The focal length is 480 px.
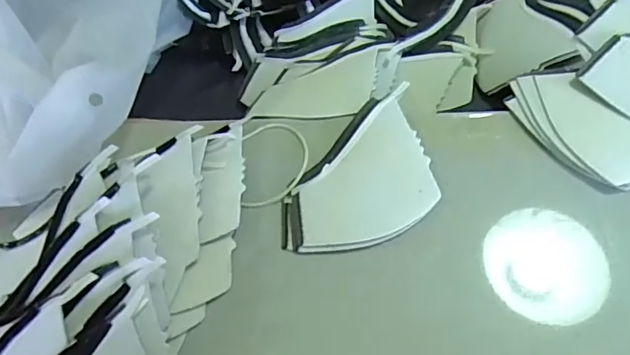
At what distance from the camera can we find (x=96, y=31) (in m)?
0.254

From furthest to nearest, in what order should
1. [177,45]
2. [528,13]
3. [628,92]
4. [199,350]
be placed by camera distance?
[177,45], [528,13], [628,92], [199,350]

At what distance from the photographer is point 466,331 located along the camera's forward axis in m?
0.222

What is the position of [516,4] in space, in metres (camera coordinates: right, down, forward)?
(0.135, -0.116, 0.323)

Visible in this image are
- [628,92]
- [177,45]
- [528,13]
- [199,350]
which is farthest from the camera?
[177,45]

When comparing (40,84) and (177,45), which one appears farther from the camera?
(177,45)

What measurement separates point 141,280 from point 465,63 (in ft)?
0.826

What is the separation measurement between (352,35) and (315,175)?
0.138 m

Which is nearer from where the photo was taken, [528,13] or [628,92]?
[628,92]

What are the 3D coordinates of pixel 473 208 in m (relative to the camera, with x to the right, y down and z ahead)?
(0.081, 0.016, 0.247)

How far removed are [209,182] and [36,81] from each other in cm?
9.6

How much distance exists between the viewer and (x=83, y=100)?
240mm

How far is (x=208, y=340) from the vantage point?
0.230m

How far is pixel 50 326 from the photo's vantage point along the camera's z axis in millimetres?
195

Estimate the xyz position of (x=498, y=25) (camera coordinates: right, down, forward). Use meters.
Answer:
(0.125, -0.103, 0.327)

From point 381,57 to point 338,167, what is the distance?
103mm

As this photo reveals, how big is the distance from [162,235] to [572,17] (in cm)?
26.4

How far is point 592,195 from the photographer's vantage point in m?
0.246

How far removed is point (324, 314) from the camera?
231mm

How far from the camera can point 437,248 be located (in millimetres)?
239

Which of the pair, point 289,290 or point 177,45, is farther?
point 177,45

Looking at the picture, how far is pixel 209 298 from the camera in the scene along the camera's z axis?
0.237 meters

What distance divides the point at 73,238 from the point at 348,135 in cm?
14.8
